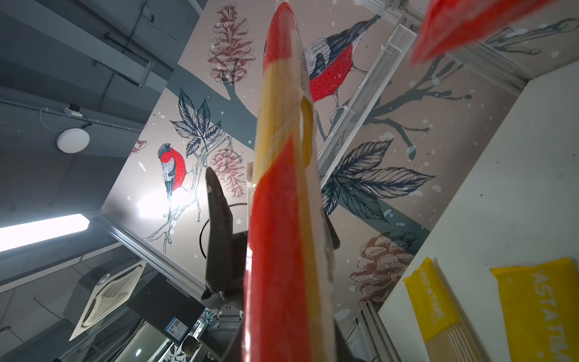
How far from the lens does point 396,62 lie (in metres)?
0.561

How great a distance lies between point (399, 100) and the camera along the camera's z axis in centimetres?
62.4

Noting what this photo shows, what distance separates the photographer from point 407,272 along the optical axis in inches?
21.96

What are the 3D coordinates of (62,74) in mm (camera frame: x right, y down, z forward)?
(-2217, -952, 1990)

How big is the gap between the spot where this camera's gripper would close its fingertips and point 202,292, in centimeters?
71.6

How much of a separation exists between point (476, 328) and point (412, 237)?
0.305m

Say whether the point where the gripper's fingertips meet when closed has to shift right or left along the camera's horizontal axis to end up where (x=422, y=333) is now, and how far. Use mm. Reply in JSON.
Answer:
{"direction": "right", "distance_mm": 261}

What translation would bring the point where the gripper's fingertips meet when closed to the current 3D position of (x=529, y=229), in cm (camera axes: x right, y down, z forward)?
(41.1, 3.1, 25.1)

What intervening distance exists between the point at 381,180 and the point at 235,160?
0.478 metres

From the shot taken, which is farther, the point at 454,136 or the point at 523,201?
the point at 454,136

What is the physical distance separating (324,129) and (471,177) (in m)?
0.410

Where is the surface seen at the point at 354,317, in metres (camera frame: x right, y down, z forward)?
(0.213, 0.422, 0.656)

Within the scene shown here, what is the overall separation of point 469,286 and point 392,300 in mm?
213

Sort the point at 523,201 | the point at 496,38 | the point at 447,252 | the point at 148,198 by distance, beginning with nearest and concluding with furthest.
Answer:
the point at 523,201 < the point at 447,252 < the point at 496,38 < the point at 148,198

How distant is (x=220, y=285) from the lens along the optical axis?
157 millimetres

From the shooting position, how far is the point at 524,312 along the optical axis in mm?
274

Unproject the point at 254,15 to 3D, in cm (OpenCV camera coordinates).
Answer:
(-11.0, -49.4, 66.0)

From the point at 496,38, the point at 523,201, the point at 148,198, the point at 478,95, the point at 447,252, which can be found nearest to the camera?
the point at 523,201

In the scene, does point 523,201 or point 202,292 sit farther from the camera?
point 202,292

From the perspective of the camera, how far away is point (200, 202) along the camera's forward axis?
70.1 centimetres

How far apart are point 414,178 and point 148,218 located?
35.40 inches

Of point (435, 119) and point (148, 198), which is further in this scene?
point (148, 198)

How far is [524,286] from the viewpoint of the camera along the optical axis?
0.288 m

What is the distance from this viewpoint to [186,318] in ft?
2.451

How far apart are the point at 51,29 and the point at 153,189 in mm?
1775

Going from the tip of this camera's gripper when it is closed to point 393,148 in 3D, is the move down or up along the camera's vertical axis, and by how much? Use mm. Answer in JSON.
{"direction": "up", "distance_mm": 136}

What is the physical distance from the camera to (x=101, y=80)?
7.492 feet
